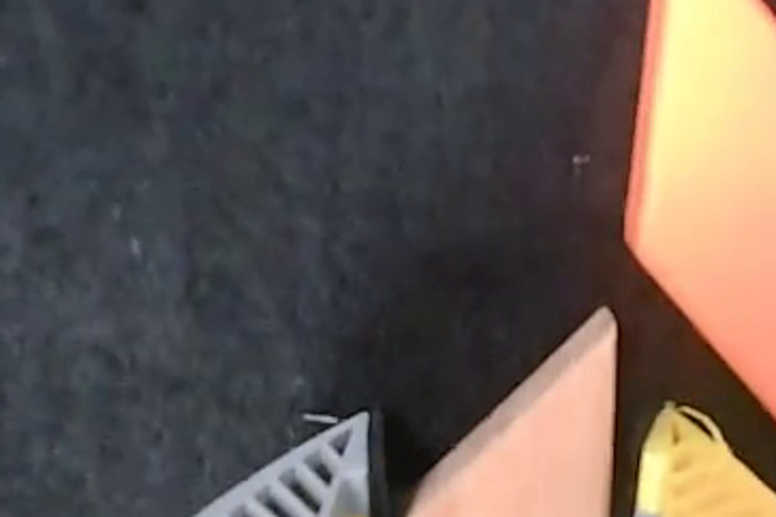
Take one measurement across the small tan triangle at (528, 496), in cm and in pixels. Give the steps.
Real size: about 2.3 cm
Endpoints: (416, 492), (609, 500)
Size in pixels = sqrt((609 - 416)^2 + (500 - 492)^2) = 193 px
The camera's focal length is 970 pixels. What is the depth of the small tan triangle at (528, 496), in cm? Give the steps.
Distance = focal length * real size / size in pixels = 970 * 2.3 / 193 = 11.6 cm
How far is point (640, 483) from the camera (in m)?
0.113
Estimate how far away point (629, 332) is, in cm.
11.3
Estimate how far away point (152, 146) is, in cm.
10.6
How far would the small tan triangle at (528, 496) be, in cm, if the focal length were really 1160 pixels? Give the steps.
Distance = focal length * real size / size in pixels = 1160 * 2.3 / 193 = 13.8 cm
